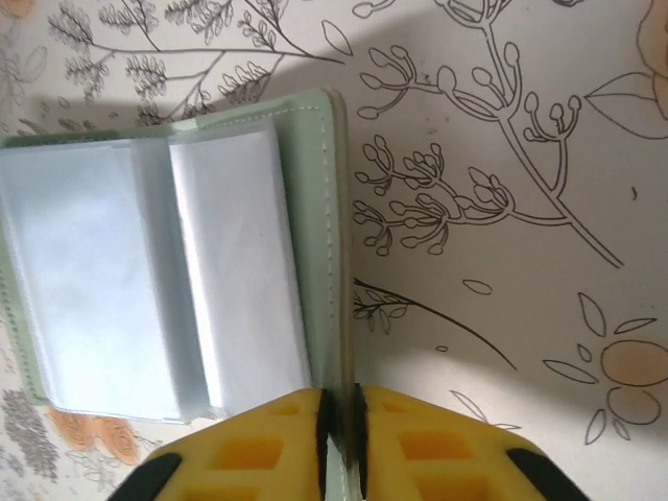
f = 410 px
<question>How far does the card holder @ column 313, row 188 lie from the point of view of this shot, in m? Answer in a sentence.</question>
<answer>From the viewpoint of this photo, the card holder @ column 313, row 188 is 0.097 metres away.</answer>
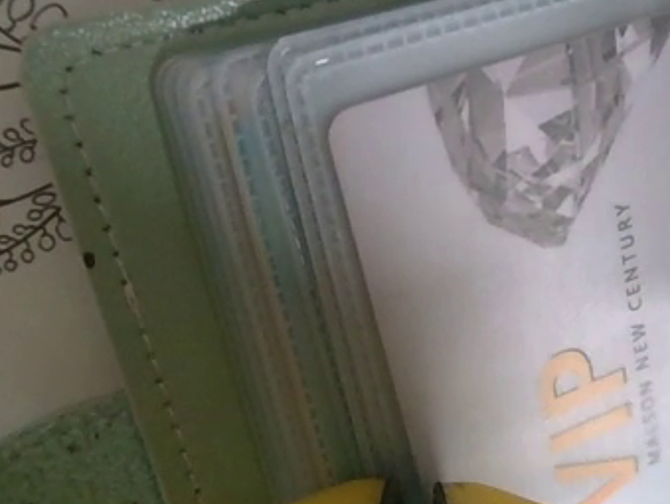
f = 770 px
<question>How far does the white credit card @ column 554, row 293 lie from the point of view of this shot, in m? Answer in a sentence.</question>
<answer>From the viewpoint of this photo, the white credit card @ column 554, row 293 is 0.089 metres away.</answer>
